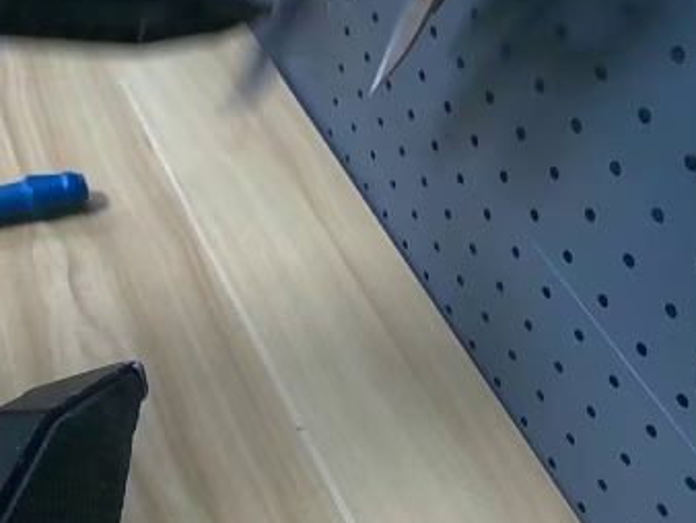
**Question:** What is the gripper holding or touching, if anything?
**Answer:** Nothing that can be clearly seen

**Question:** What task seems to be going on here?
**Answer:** The gripper seems to be moving over a wooden work surface beside a pegboard, but the exact task isn't clear.

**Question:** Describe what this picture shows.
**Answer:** A close view of a light wood-grain surface next to a grey-blue perforated panel, with the end of a blue object at the left, dark gripper-like parts at the edges and a pointed metallic tip at the top.

**Question:** Please tell me the depth of the spot seen at <3, 200> as seen from the camera. Answer in centimetres. No need to be exact. Say it as you would aloud.
**Answer:** forty-three centimetres

